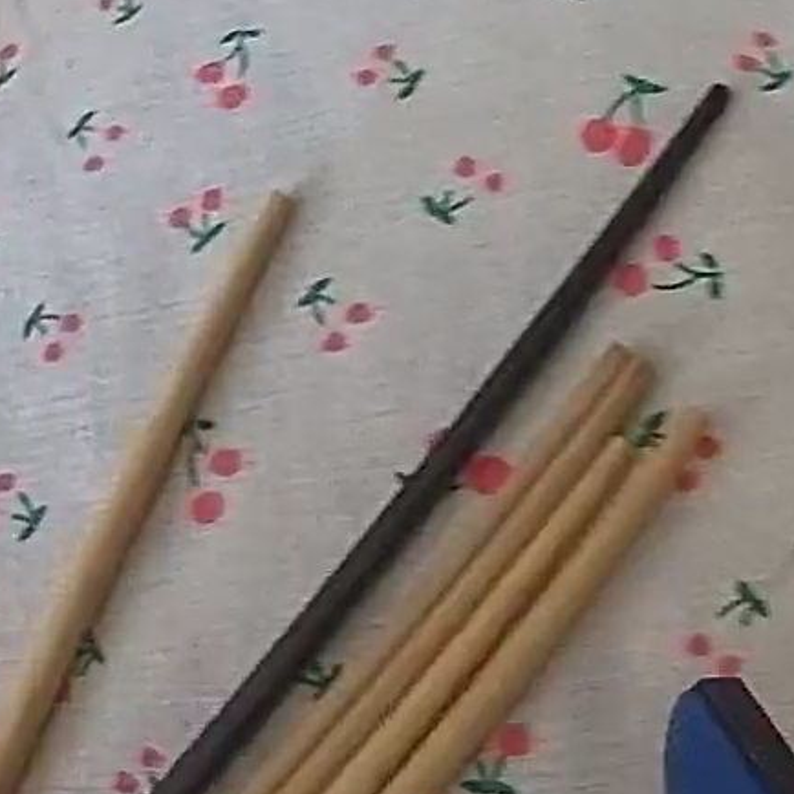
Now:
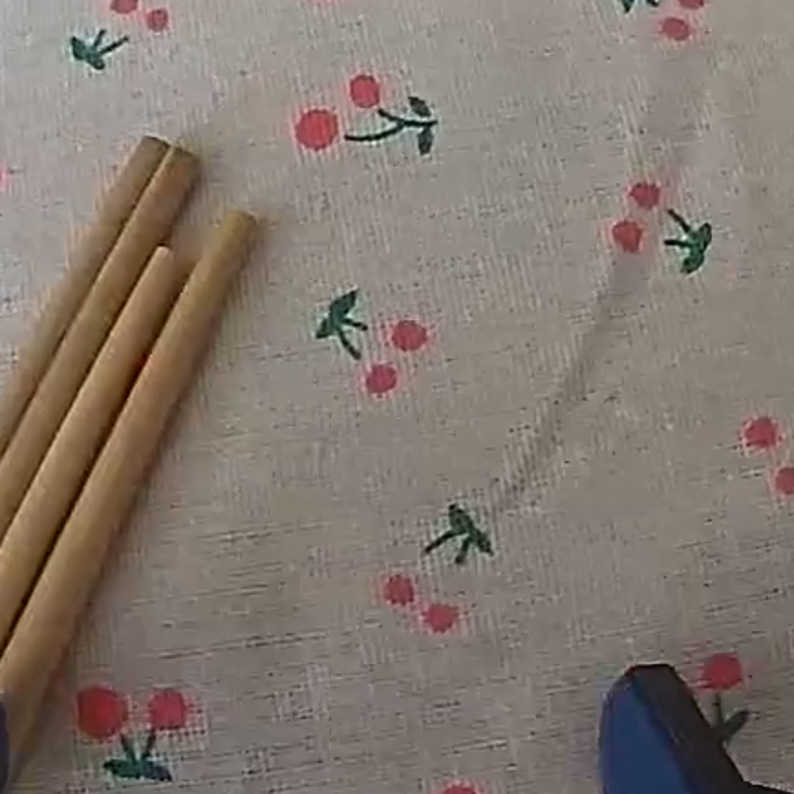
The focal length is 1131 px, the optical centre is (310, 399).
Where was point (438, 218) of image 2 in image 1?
[726, 352]
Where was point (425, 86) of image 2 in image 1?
[713, 244]
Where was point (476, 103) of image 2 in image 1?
[753, 257]
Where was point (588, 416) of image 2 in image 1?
out of view
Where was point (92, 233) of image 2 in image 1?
[453, 361]
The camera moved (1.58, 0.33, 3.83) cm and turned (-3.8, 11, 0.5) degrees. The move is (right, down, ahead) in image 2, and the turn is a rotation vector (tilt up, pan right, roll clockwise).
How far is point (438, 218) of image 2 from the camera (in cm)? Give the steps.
Match in image 1: (726, 352)
Lens distortion: too large to triangulate
Depth ~ 13.8 cm
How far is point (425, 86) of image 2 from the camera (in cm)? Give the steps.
Match in image 1: (713, 244)
Lens distortion: too large to triangulate
Depth ~ 14.2 cm
